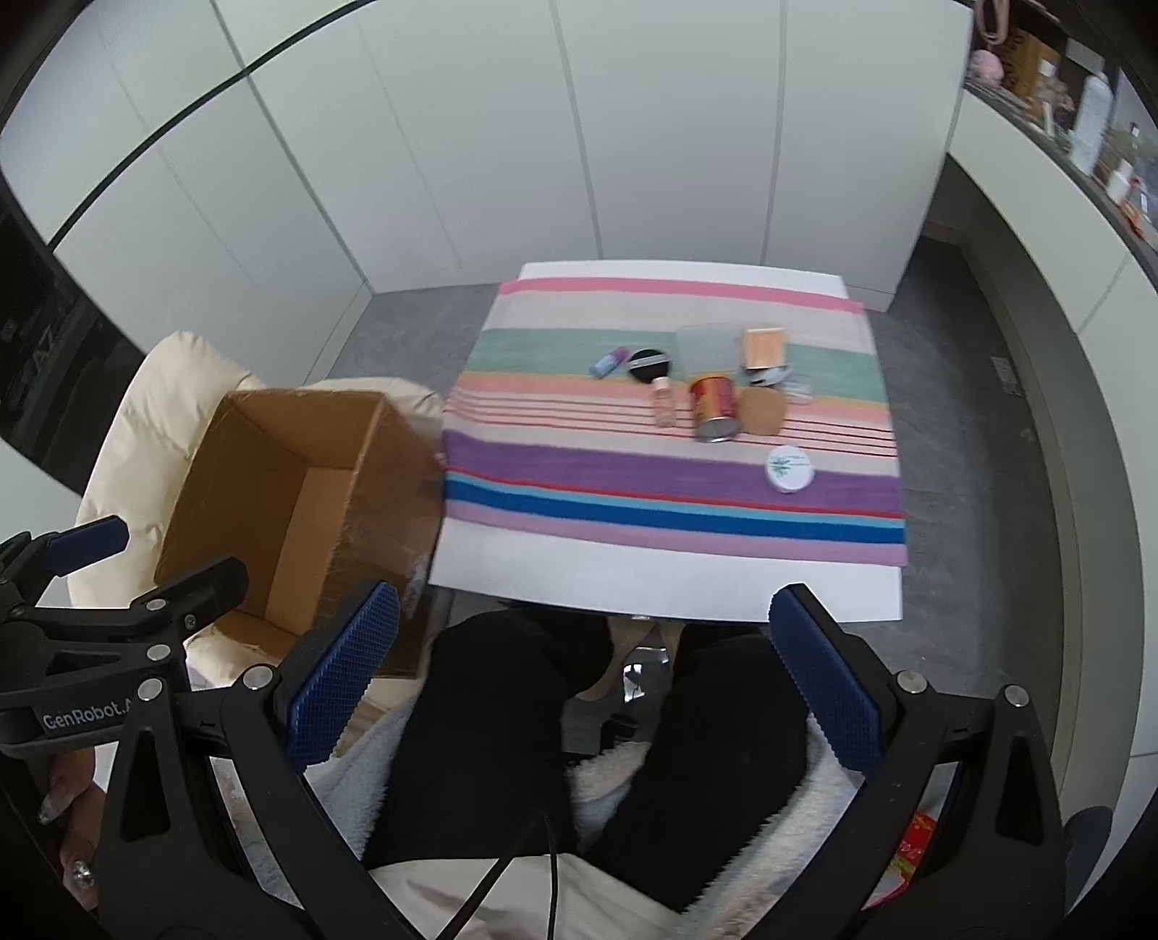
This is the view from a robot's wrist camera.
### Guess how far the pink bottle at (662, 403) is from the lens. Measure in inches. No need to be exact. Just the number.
21

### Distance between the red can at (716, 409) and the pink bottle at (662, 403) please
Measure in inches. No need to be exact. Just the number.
3

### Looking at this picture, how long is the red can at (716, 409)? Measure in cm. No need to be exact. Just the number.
8

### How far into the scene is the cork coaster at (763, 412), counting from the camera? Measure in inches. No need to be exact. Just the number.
20

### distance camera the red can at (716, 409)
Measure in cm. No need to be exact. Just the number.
48

